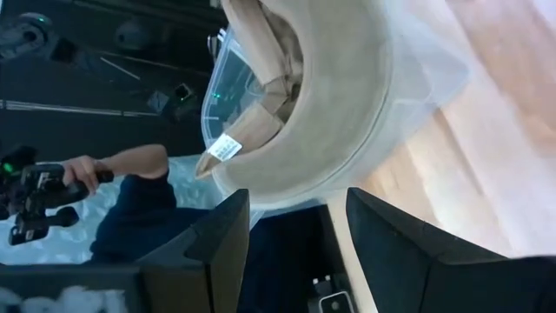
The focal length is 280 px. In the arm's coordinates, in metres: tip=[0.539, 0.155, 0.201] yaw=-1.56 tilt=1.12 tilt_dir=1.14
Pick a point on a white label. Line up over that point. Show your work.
White label: at (224, 149)
Spot straight below the gripper: (534, 187)
Gap right in the picture: about -0.151 m
Gap up in the picture: about 0.031 m
Picture right, in the arm's axes = (cos(yaw), sin(yaw)) = (cos(-1.56), sin(-1.56)) = (0.011, -1.000)
Picture up, in the arm's axes = (-sin(yaw), cos(yaw)) = (1.000, 0.011)
Move = gap right * picture right + gap up * picture up = -0.151 * (0.011, -1.000) + 0.031 * (1.000, 0.011) = (0.029, 0.151) m
New position = tip + move = (0.539, 0.155) + (0.029, 0.151) = (0.568, 0.306) m
Distance to move = sqrt(0.029^2 + 0.151^2) = 0.154 m
Lined up already (within 0.02 m)? 0.154 >= 0.02, so no
